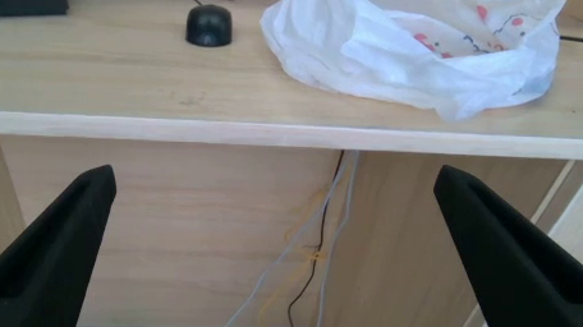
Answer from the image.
Prompt: Using the camera axes x forward, y right, z up, what are the x, y, z coordinates of the mouse in cm?
Response: (42.8, -3.5, 17.6)

